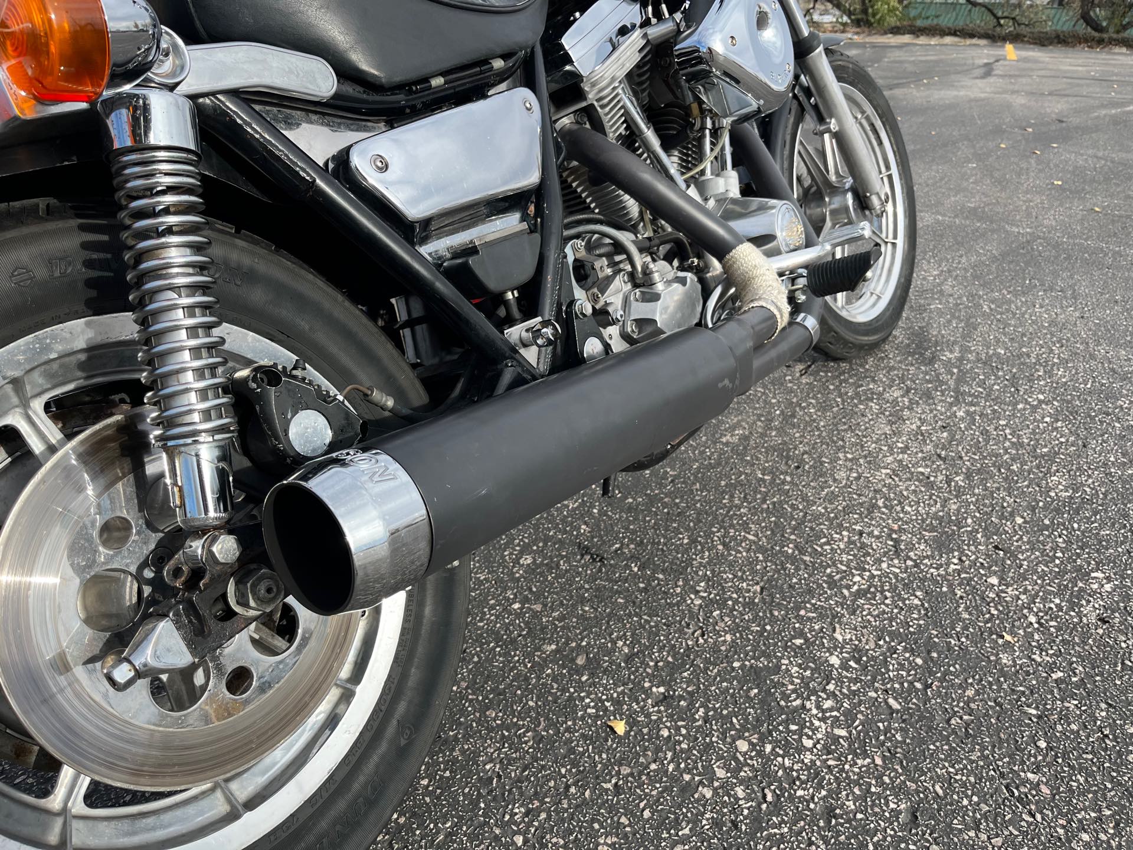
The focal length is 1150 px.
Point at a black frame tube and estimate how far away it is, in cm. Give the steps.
Pixel: (353, 220)
Edge pixels: (203, 98), (536, 376)
Apparent span = sqrt((536 - 203)^2 + (376 - 98)^2) = 434 px
Physical span: about 41.5 cm
Distance = focal length * physical span / apparent span = 1150 * 41.5 / 434 = 110.0 cm
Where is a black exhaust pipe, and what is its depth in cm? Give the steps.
Pixel: (527, 426)
Edge pixels: (291, 585), (772, 272)
Apparent span = sqrt((772 - 291)^2 + (585 - 272)^2) = 574 px
Physical span: about 50.3 cm
Distance = focal length * physical span / apparent span = 1150 * 50.3 / 574 = 100.8 cm
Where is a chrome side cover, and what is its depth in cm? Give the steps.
Pixel: (453, 156)
Edge pixels: (356, 182), (539, 131)
Apparent span = sqrt((539 - 356)^2 + (182 - 131)^2) = 190 px
Physical span: about 19.7 cm
Distance = focal length * physical span / apparent span = 1150 * 19.7 / 190 = 119.2 cm
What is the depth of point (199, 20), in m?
1.034
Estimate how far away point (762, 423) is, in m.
1.932
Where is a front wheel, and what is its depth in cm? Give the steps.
Pixel: (843, 209)
Edge pixels: (834, 50), (875, 347)
Apparent span = sqrt((875 - 834)^2 + (347 - 50)^2) = 300 px
Physical span: about 54.9 cm
Distance = focal length * physical span / apparent span = 1150 * 54.9 / 300 = 210.4 cm
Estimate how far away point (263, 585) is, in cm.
101.5
